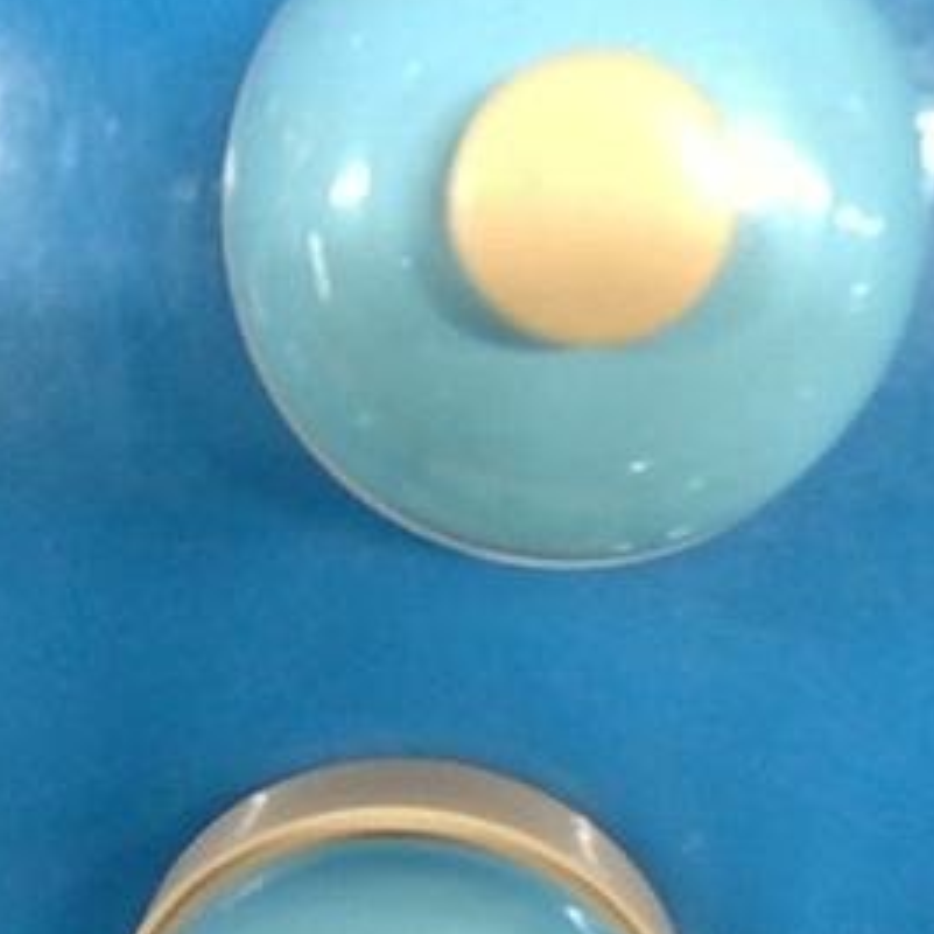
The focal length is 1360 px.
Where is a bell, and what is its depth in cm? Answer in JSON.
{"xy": [571, 201], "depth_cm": 9.2}
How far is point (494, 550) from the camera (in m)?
0.116
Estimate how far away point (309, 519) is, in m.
0.142
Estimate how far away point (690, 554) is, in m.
0.141
